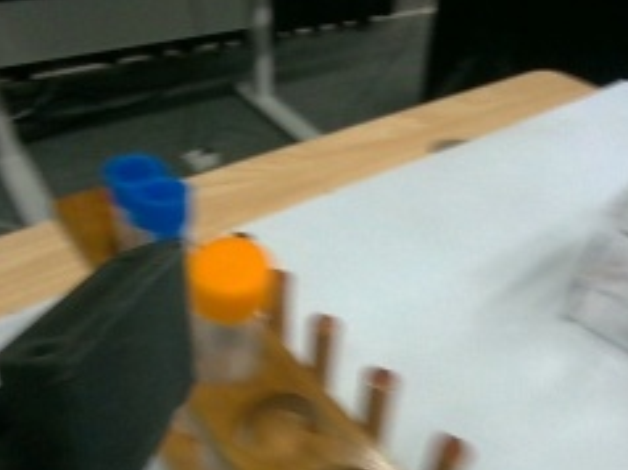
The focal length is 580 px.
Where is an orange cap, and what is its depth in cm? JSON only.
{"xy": [228, 262], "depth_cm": 14.0}
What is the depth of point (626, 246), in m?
0.274
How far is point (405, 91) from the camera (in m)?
2.076
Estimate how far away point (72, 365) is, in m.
0.062
